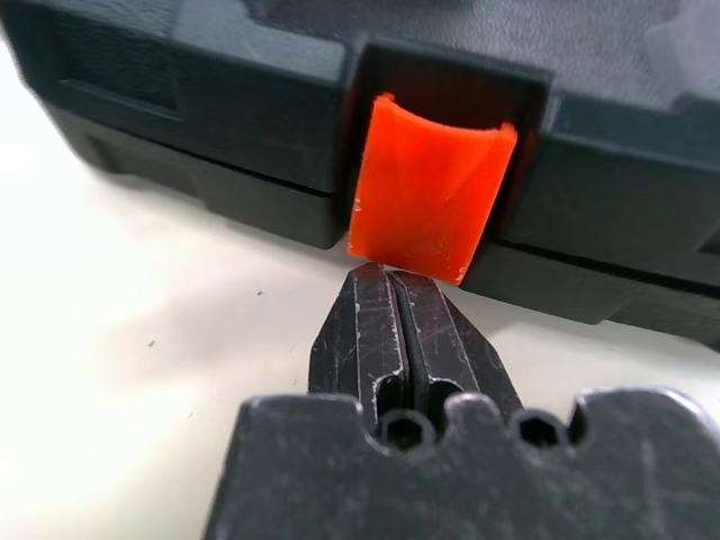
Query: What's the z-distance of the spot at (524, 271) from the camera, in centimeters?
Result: 10.3 cm.
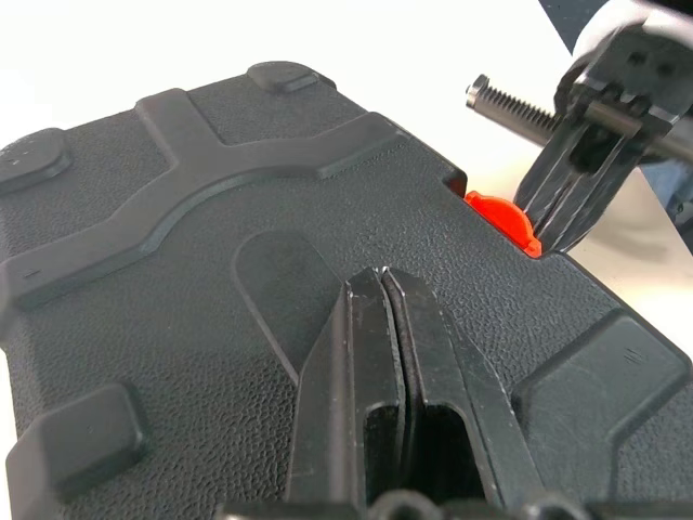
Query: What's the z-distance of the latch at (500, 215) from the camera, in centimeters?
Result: 12.9 cm.
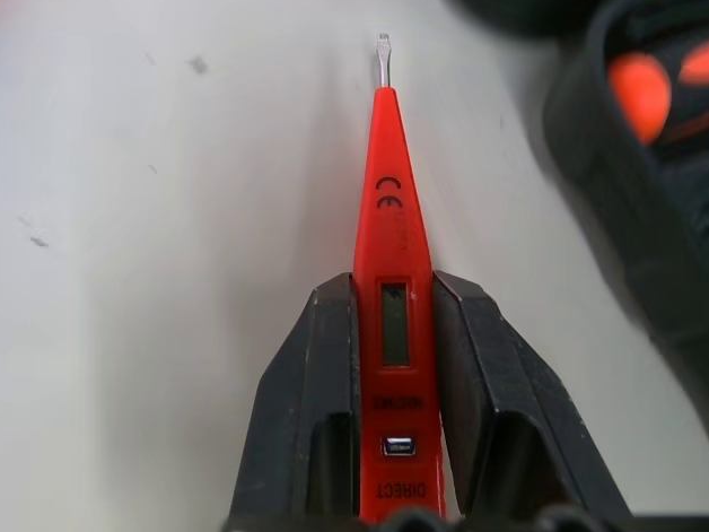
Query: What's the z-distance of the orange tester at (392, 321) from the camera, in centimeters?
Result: 8.6 cm.
